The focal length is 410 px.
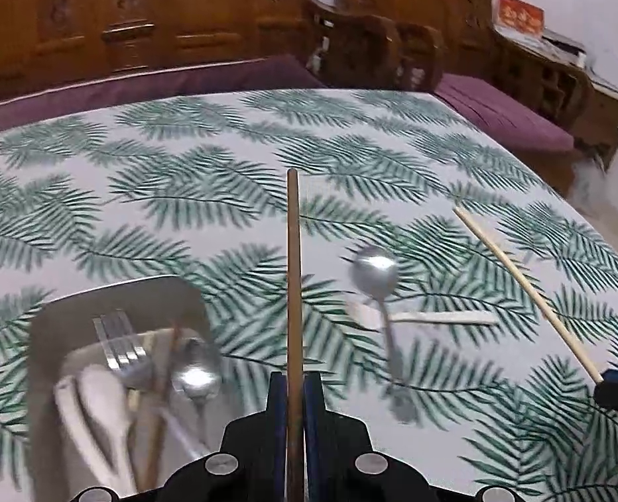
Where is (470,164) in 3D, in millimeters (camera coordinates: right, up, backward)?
(244, 134, -575)

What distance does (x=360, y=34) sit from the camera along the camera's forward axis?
90.6 cm

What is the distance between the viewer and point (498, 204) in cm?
49.5

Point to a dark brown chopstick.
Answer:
[292,263]

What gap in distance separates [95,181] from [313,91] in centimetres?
44.3

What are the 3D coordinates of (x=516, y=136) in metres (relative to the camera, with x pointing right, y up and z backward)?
(0.585, 0.332, -1.019)

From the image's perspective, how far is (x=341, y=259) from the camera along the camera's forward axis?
0.375 meters

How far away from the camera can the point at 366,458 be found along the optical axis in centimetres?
7.7

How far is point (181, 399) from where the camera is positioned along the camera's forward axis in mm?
248

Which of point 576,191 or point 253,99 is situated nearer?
point 253,99

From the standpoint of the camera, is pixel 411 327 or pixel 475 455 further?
pixel 411 327

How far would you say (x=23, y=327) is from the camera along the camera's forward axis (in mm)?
271

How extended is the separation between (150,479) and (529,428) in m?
0.269

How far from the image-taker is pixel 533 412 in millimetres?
269

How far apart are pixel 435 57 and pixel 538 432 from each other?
844 millimetres

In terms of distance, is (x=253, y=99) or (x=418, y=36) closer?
(x=253, y=99)

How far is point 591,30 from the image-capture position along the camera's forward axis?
1.413 metres

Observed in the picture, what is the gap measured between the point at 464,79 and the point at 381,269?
1.332 meters
